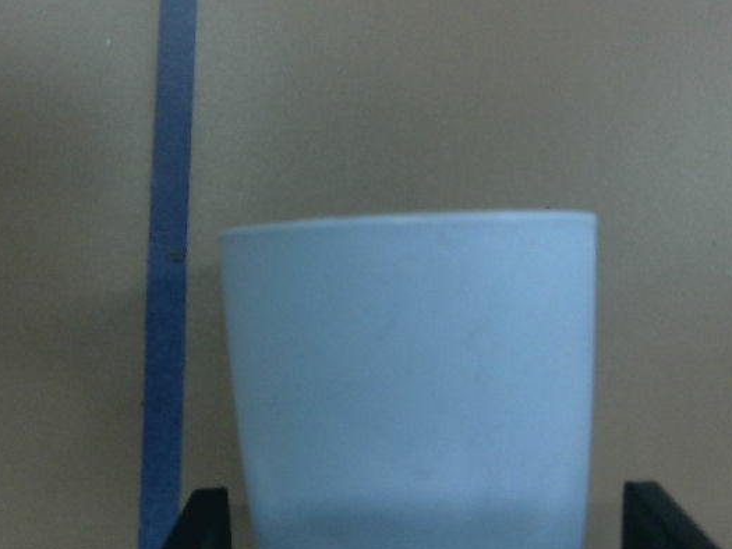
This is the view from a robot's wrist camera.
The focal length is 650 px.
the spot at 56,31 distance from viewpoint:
7 inches
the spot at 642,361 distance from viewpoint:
8 inches
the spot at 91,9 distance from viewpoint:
7 inches
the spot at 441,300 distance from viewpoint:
5 inches
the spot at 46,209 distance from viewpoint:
7 inches
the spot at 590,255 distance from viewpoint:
7 inches
